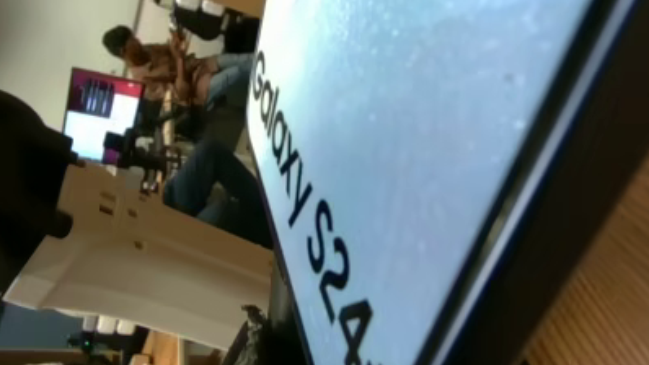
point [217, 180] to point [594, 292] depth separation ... 1.71 m.
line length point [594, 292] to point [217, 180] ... 1.82 m.
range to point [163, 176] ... 2.46 m.
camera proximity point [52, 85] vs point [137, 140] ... Point [137, 140].
